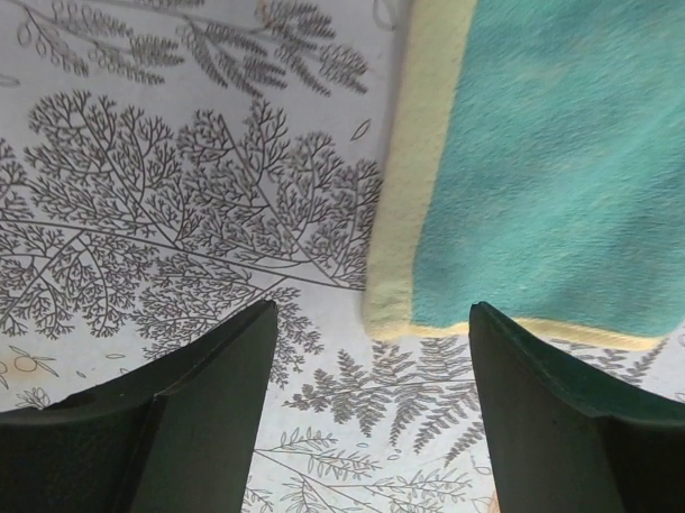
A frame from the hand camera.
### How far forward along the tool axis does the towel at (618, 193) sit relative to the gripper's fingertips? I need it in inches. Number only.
1.6

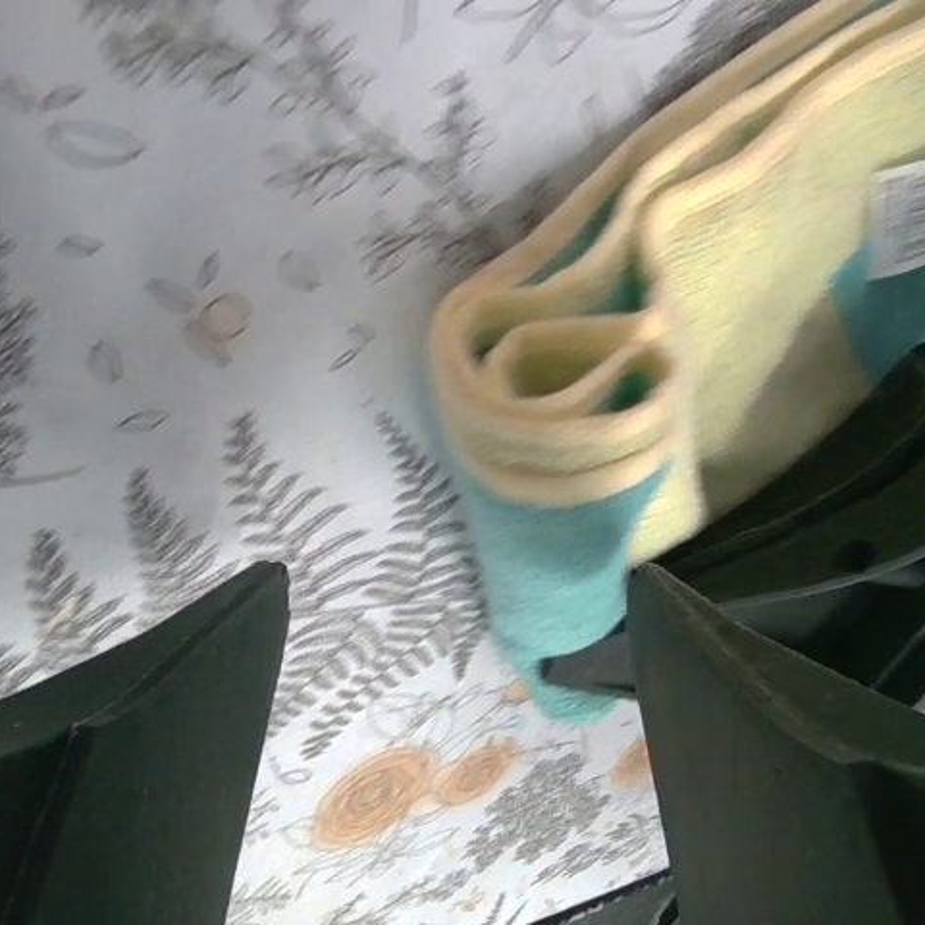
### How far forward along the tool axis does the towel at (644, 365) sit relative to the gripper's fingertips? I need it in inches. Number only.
1.2

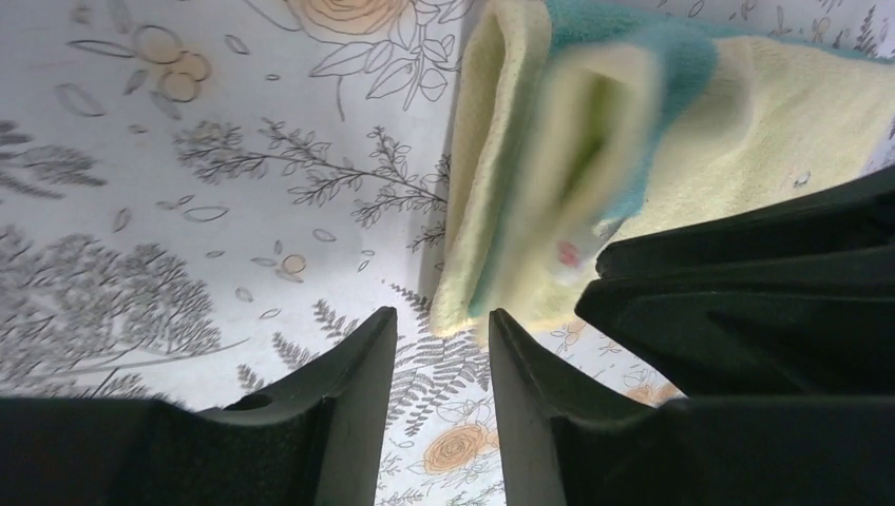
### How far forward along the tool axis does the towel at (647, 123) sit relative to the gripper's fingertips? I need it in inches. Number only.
2.1

